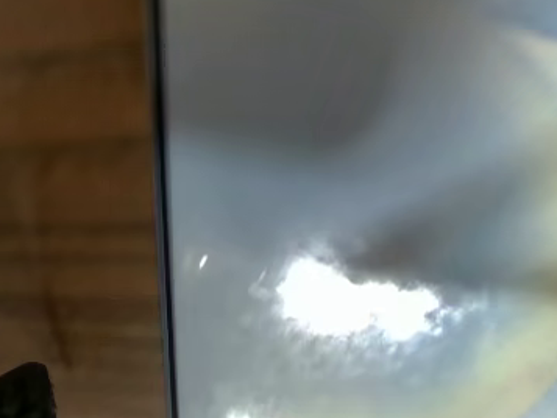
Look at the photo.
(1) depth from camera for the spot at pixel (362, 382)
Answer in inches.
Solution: 3.7 in
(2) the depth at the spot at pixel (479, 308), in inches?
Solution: 3.3 in
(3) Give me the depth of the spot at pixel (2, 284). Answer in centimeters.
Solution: 9.6 cm
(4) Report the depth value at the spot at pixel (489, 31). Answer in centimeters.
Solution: 6.4 cm
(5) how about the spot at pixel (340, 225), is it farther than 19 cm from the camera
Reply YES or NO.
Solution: NO
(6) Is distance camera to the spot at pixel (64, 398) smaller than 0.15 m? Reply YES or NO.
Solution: YES
